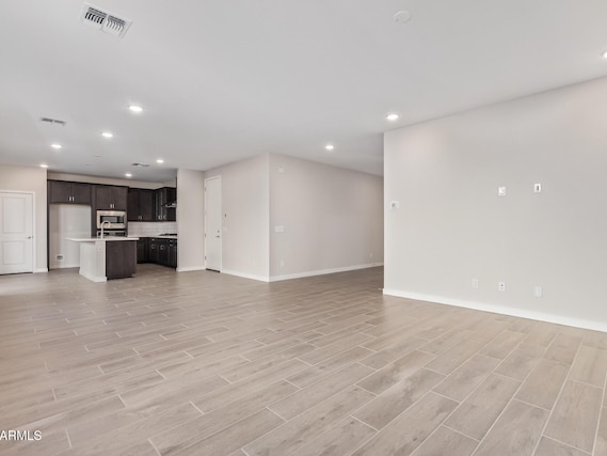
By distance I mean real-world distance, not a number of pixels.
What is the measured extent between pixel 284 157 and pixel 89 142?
371 cm

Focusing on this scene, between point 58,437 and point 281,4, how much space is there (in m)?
3.02

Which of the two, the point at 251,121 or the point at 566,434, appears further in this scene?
the point at 251,121

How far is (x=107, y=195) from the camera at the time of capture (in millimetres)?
9292

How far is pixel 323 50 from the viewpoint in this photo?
2.85 m

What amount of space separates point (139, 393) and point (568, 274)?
4394 mm

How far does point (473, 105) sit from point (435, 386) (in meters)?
3.55

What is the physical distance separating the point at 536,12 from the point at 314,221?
18.3ft

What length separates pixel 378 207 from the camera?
9.20 metres

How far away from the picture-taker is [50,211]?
8784 millimetres

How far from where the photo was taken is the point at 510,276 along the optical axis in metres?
3.95

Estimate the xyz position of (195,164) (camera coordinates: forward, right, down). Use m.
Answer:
(7.96, -2.72, -1.59)

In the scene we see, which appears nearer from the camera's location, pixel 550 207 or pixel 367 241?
pixel 550 207

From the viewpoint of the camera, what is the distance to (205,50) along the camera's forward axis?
2.84 metres

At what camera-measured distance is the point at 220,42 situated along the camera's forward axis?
8.87 feet

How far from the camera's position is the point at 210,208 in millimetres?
8540

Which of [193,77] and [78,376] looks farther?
[193,77]

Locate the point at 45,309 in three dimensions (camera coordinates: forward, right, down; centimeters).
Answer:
(442, -360, 113)

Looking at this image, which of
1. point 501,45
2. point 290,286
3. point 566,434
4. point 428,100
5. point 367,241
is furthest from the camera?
point 367,241

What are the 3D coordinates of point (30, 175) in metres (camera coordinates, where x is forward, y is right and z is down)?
(8.17, -7.03, -1.35)

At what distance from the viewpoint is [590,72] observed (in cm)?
322

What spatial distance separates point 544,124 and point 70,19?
4825 mm

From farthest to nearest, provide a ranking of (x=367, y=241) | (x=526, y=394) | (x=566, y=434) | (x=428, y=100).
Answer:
(x=367, y=241) > (x=428, y=100) > (x=526, y=394) > (x=566, y=434)
